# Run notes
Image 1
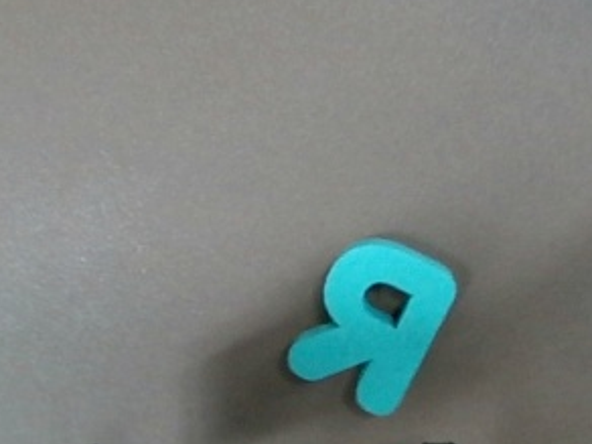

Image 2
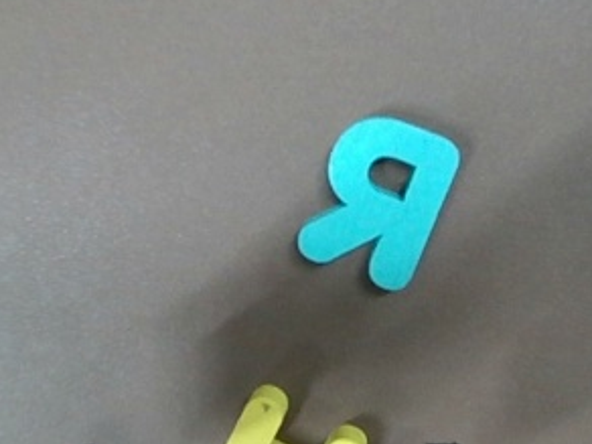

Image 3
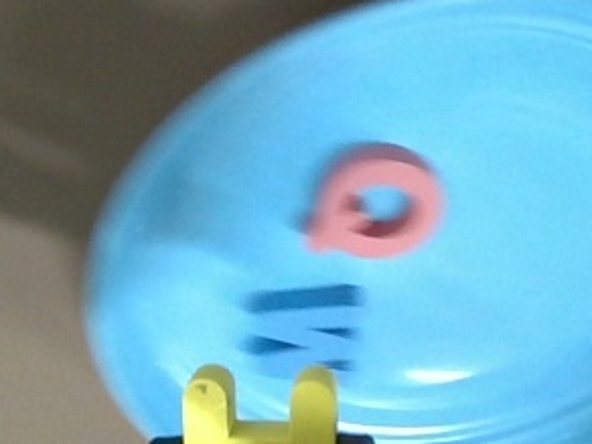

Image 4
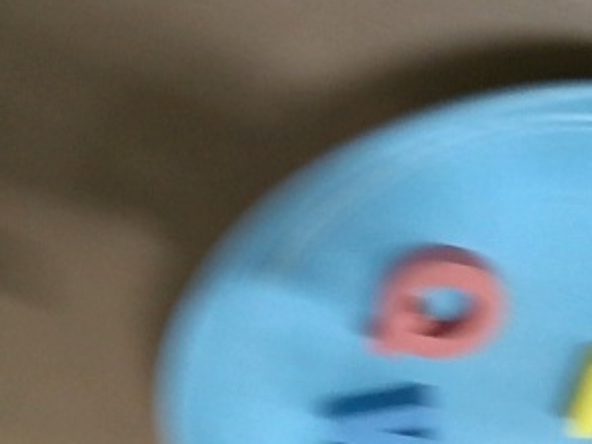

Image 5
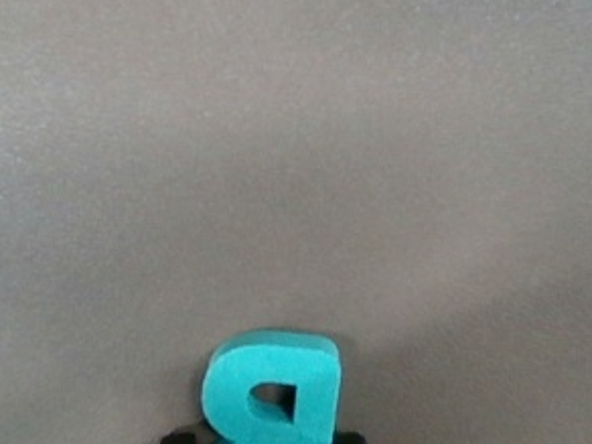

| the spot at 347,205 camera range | 14.6 cm |
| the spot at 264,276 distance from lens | 14.9 cm |
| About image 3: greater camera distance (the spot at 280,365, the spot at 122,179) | the spot at 280,365 |
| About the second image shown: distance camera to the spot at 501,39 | 16.1 cm |
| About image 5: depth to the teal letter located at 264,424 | 14.3 cm |
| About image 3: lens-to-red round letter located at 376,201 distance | 20.4 cm |
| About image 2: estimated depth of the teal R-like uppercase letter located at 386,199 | 16.4 cm |
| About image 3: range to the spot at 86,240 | 21.5 cm |
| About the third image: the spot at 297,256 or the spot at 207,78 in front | the spot at 207,78 |
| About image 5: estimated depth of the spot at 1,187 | 14.7 cm |
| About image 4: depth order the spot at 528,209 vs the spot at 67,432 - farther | the spot at 67,432 |
